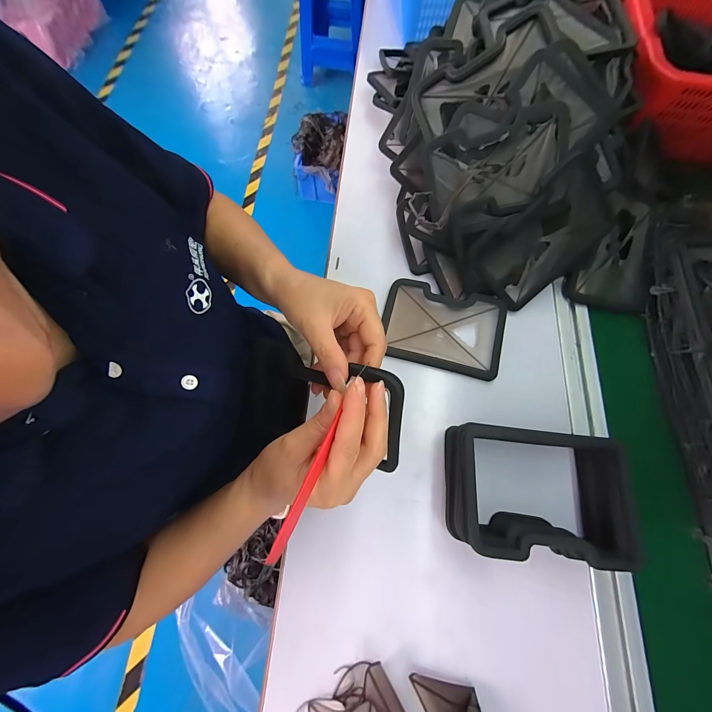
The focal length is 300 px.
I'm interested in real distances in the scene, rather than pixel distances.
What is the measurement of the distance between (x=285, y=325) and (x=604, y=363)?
46.6cm

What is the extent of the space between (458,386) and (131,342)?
314 millimetres

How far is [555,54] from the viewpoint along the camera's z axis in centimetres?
29.9

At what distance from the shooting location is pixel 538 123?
31.0cm

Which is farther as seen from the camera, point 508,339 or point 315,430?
point 508,339

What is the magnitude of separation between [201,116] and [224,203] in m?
2.088

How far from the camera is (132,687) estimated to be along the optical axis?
2.651ft

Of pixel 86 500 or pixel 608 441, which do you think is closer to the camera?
pixel 86 500

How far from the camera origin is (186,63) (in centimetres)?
189.7

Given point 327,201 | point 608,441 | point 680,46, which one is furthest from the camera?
point 327,201

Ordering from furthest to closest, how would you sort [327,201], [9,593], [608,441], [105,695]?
[327,201] > [105,695] > [608,441] > [9,593]

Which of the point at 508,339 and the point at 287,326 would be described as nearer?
the point at 508,339

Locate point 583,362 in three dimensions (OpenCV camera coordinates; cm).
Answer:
(27.8, 0.9, 36.6)

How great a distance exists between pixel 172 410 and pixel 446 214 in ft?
1.131

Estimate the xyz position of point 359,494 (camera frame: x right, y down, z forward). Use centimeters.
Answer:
(0.4, 15.2, 32.7)

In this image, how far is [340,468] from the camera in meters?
0.190

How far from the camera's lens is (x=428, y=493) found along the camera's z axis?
0.322 metres

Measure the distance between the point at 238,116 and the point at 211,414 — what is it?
6.902ft

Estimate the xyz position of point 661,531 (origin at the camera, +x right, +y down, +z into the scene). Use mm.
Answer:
(336, 193, 328)

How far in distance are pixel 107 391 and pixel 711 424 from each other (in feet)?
1.835

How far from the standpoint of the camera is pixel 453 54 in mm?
368

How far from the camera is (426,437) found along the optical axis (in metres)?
0.336

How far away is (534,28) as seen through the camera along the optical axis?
313 mm
